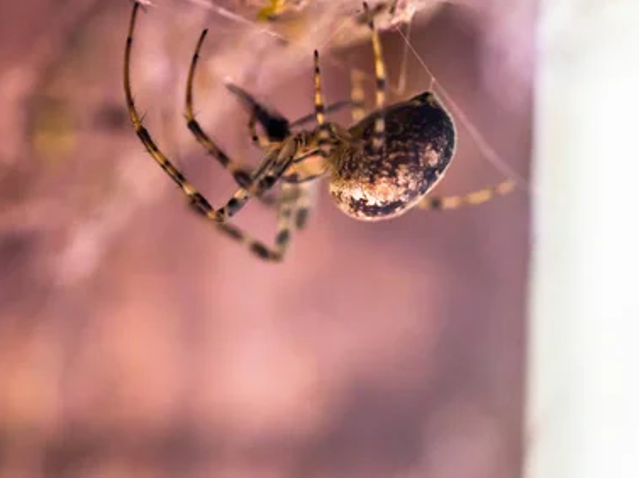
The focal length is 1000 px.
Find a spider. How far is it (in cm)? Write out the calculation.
Location: (324, 150)
Edge pixels: (138, 136), (514, 183)
Span in pixels = √((514 - 138)² + (183 - 136)²) = 379 px
Real span ≈ 1.8 cm
Distance from the camera = focal length × real span / span in pixels = 1000 × 1.8 / 379 = 4.7 cm
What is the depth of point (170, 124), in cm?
6.3
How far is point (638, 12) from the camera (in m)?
0.067
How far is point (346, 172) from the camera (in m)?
0.047
